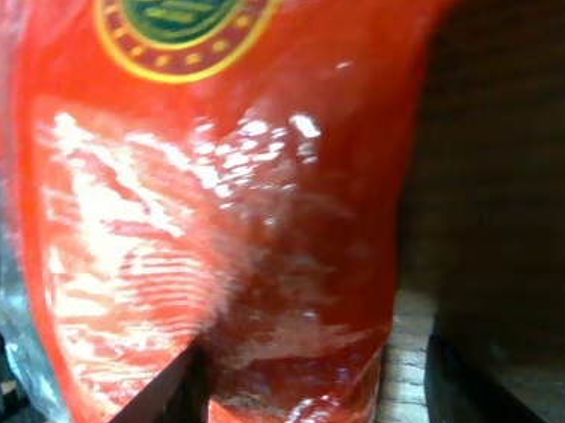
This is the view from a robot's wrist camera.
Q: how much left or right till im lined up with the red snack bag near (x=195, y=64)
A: Left: 1.5 centimeters.
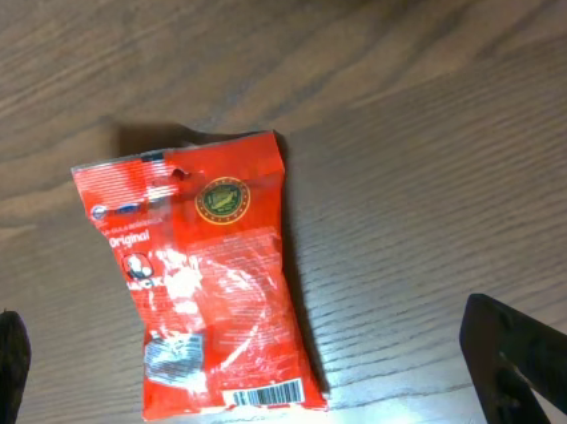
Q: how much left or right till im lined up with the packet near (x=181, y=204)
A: Left: 2.8 centimeters.
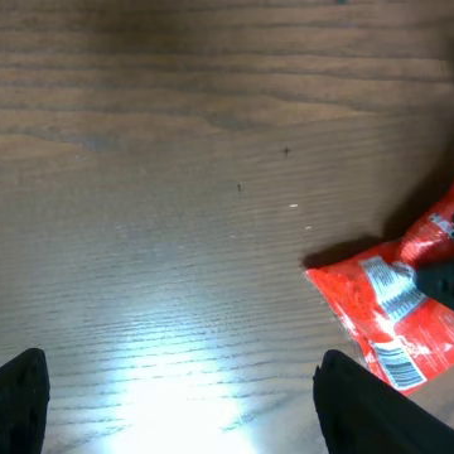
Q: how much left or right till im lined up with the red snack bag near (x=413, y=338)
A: Right: 14.5 centimeters.
